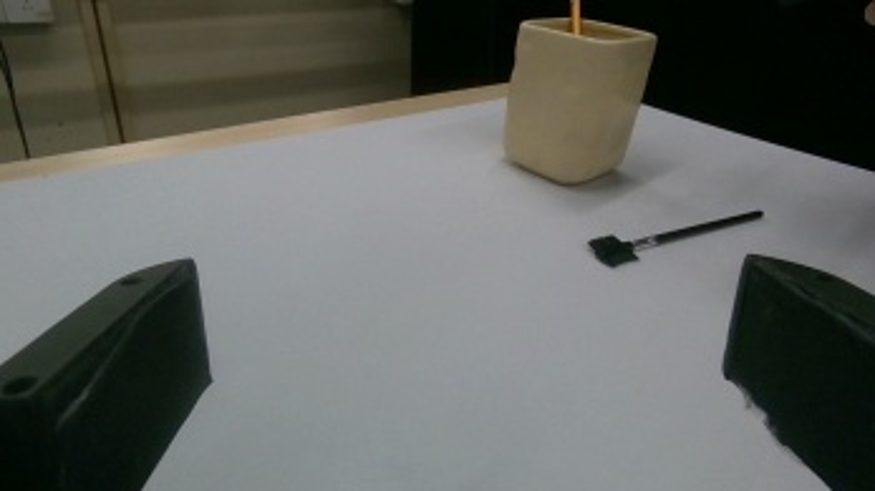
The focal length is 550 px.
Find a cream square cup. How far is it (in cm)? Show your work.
Position in the image: (578, 74)
Edge pixels: (510, 89), (636, 114)
Size in the image = √((636 − 510)² + (114 − 89)²) = 128 px
Real size ≈ 9.7 cm
Distance = focal length × real size / size in the image = 550 × 9.7 / 128 = 41.7 cm
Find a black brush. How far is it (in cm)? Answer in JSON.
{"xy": [614, 250], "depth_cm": 33.7}
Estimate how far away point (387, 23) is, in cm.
181.0
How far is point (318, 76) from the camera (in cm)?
173.6
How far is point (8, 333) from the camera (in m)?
0.242
